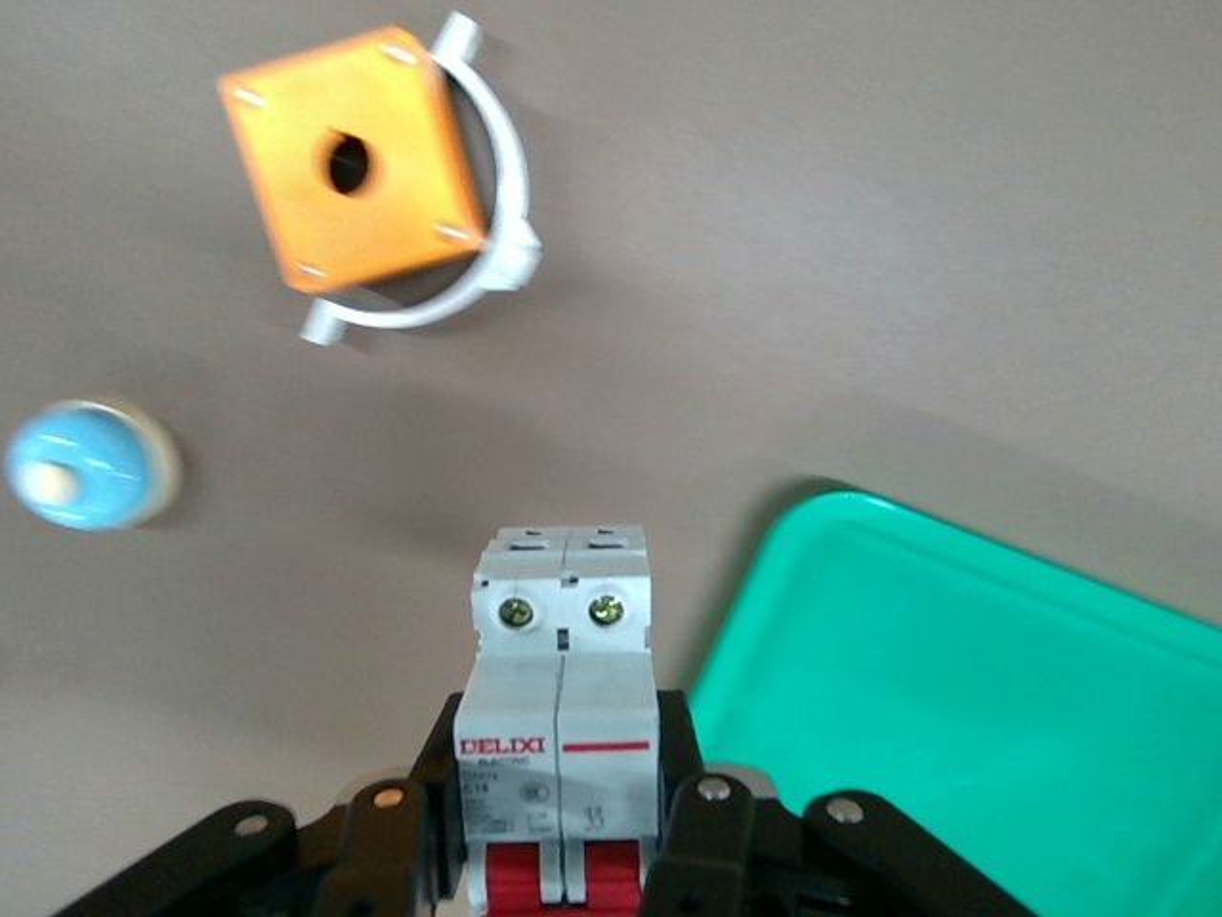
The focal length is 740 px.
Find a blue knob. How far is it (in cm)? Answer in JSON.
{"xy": [81, 467], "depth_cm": 33.0}
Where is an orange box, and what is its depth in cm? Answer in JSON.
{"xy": [354, 161], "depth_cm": 27.2}
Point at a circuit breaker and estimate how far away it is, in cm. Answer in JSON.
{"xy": [562, 717], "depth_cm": 12.9}
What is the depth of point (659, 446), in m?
0.355
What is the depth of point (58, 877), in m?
0.433
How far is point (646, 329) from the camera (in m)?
0.341
